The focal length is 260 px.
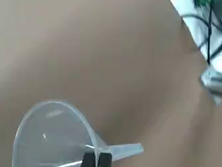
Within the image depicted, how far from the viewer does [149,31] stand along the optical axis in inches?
19.01

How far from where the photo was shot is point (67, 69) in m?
0.427

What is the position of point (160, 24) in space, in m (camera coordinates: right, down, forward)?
(0.093, -0.112, 0.490)

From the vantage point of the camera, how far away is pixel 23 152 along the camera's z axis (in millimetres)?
221

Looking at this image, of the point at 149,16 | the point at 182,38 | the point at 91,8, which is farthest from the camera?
the point at 182,38

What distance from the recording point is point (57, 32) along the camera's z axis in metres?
0.413

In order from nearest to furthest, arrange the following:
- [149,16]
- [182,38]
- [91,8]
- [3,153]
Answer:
[3,153] < [91,8] < [149,16] < [182,38]

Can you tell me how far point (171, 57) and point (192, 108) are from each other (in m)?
0.124

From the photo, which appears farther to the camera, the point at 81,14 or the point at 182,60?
the point at 182,60

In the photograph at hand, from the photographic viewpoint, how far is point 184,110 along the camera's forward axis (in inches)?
21.31

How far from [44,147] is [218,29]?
469 millimetres

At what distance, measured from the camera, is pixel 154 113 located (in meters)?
0.510

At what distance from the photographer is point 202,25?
538mm

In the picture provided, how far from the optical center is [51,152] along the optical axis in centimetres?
22.7

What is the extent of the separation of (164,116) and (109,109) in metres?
0.125

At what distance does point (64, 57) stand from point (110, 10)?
0.374ft

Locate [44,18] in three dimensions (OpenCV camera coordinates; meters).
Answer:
(-0.104, -0.101, 0.402)

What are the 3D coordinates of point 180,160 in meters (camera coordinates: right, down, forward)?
(0.149, 0.166, 0.555)

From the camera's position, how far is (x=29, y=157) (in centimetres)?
22.3

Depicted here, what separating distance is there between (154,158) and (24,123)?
0.367 m

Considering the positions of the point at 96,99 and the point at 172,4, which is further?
the point at 172,4

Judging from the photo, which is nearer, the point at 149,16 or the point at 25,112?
the point at 25,112
